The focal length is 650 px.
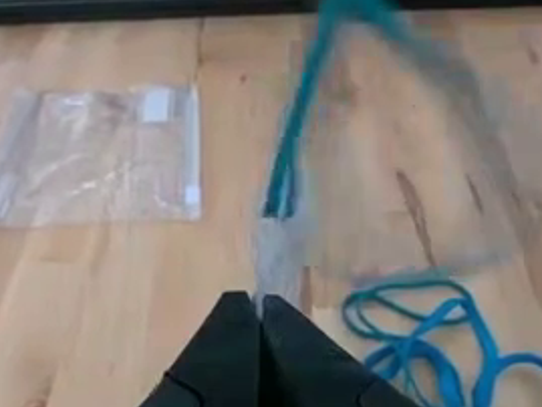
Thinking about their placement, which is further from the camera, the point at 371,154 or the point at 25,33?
the point at 25,33

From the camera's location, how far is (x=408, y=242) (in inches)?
15.59

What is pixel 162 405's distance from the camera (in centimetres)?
6.5

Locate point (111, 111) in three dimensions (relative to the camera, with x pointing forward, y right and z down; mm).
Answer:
(506, -126, -72)

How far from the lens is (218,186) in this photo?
0.436 m

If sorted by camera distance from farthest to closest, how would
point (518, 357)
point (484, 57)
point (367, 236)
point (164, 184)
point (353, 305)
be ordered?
point (484, 57) → point (164, 184) → point (367, 236) → point (353, 305) → point (518, 357)

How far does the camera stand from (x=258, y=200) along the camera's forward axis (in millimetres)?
424

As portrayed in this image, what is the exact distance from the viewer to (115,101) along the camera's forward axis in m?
0.515

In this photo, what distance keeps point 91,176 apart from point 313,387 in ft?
1.301

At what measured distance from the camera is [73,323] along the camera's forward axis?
351 millimetres

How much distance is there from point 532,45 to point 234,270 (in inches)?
13.56

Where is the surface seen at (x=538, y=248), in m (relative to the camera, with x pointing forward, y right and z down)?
(0.391, 0.151, 0.026)

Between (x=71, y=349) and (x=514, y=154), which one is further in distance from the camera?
(x=514, y=154)

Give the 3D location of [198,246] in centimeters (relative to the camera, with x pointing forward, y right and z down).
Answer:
(39.4, -4.5, 2.6)

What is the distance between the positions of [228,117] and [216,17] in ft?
0.552

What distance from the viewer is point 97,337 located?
34.4 centimetres

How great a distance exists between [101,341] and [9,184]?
162mm

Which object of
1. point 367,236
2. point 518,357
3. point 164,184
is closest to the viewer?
point 518,357

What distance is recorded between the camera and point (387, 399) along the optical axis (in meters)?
0.070

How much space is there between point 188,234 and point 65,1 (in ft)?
1.137

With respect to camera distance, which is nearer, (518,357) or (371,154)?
(518,357)

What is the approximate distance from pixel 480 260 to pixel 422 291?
0.042 meters

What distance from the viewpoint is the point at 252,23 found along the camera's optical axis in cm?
61.1
